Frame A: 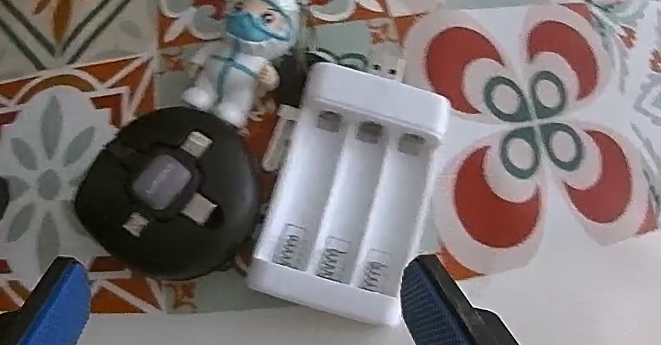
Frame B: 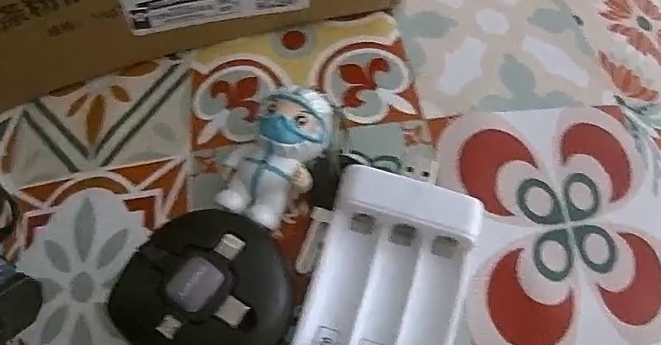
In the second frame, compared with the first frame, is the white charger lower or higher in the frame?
lower
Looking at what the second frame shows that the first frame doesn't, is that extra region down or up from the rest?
up
